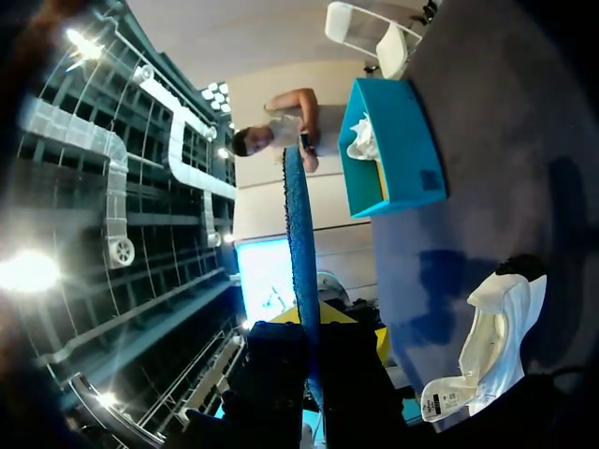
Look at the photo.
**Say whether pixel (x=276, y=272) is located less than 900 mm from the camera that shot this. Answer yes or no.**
no

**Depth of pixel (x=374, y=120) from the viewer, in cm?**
about 33.1 cm

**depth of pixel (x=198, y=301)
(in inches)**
about 165.8 in

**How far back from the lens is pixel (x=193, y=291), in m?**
about 4.451 m

